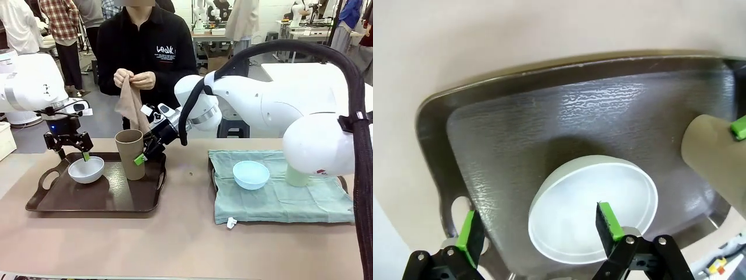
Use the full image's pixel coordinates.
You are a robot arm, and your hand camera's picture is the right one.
* **the bowl at [588, 216] distance to camera:** 21.2 centimeters
* **farther of the spot at [588, 251] and the spot at [661, 213]:** the spot at [661, 213]
* **the bowl at [588, 216]–the spot at [661, 213] distance:** 12.2 centimeters
* **the spot at [688, 202] ↔ the spot at [642, 36] distance:** 23.3 centimeters
* **est. distance the spot at [647, 154] to the spot at [644, 135]:** 2.3 centimeters
* **deeper of the spot at [430, 18] and the spot at [642, 36]:** the spot at [642, 36]
